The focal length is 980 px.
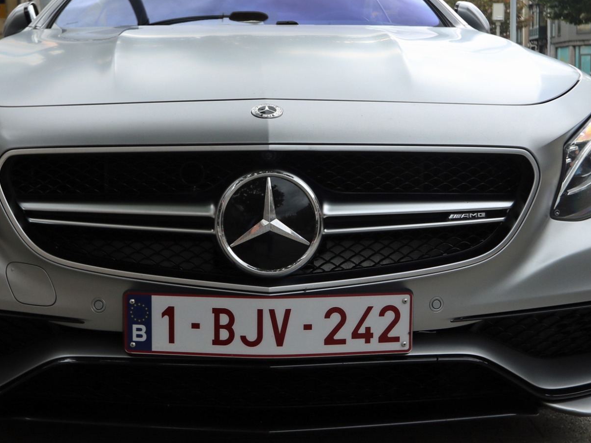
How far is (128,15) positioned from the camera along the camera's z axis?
3273mm

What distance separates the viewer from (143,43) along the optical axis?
261cm

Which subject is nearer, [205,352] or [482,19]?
[205,352]

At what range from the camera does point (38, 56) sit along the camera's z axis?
2.53m

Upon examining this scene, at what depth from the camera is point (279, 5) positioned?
3.40m

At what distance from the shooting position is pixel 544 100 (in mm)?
2272

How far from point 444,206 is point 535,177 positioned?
206 millimetres

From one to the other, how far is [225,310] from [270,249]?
16 cm

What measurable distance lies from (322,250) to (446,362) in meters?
0.34

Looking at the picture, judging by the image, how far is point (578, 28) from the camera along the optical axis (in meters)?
69.8

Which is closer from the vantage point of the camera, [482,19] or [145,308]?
[145,308]

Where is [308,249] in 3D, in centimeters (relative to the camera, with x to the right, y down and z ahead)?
(3, 6, 202)

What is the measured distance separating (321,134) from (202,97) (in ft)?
0.94

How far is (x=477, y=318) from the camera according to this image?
6.78 ft

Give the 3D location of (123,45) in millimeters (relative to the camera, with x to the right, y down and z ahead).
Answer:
(-462, -474, 2601)

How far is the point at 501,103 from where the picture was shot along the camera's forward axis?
7.25 feet

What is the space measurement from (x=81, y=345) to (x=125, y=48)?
0.89 m

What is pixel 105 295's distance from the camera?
6.59 feet

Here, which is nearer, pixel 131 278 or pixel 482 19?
pixel 131 278

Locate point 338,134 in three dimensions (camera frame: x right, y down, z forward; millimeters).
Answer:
(89, -181, 2050)

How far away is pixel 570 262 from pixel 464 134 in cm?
35
